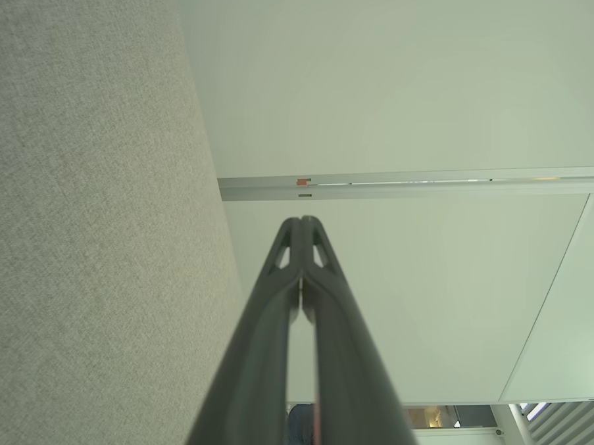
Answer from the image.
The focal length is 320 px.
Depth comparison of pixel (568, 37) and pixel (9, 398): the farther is pixel (568, 37).
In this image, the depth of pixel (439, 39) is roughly 0.608 metres.
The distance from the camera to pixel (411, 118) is 0.699 metres.
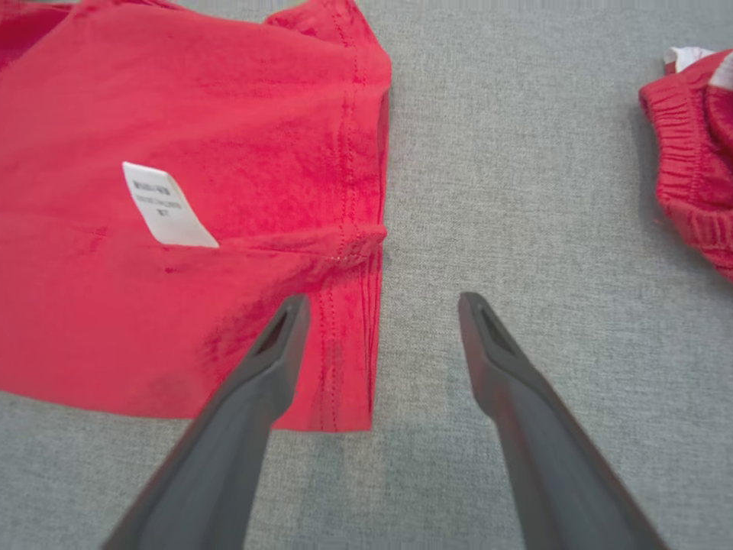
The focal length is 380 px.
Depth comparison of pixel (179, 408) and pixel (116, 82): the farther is pixel (116, 82).
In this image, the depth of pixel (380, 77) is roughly 0.178 metres.
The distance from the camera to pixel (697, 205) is 0.153 metres.
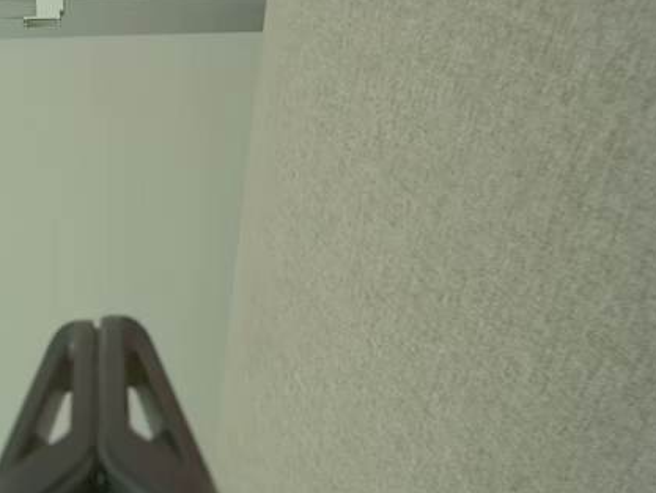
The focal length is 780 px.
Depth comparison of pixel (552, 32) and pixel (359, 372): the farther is pixel (359, 372).
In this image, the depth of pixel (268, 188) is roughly 0.423 metres.
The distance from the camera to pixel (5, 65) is 0.691 metres.
